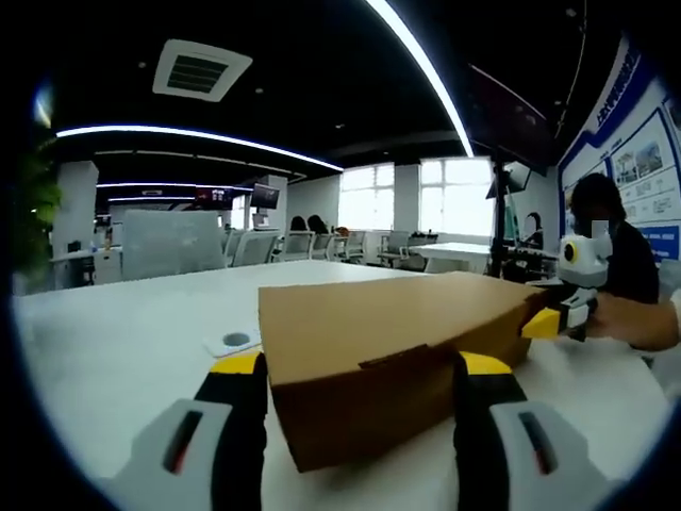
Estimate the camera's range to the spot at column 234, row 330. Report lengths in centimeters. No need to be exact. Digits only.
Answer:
29
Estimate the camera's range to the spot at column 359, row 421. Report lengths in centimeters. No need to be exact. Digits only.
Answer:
9
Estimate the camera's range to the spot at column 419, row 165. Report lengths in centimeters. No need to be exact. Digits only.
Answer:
490
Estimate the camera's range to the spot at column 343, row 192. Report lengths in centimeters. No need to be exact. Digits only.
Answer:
616
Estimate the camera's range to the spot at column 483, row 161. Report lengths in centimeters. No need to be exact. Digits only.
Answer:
412
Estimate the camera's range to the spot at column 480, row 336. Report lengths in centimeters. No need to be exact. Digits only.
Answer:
13
